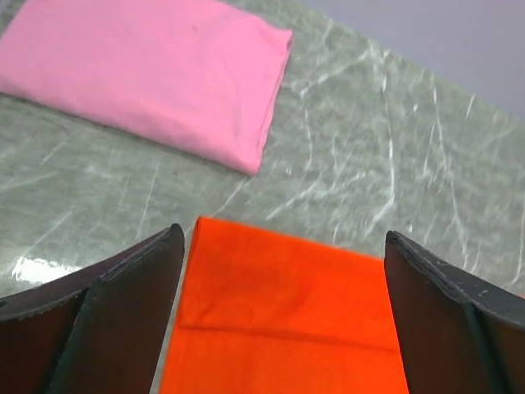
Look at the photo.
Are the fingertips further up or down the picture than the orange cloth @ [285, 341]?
up
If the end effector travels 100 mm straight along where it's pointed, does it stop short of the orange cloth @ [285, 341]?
no
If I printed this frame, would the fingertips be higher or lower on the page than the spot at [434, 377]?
higher
